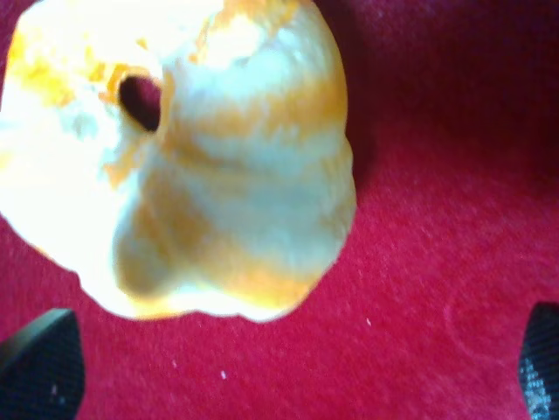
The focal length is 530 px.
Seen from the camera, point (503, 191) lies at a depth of 18.1cm.
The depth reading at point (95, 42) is 16.3cm.
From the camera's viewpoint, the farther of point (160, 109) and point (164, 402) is point (164, 402).
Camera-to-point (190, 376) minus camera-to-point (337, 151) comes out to 7.6cm.
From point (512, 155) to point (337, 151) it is 6.5cm.
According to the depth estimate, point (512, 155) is 17.5cm from the camera.
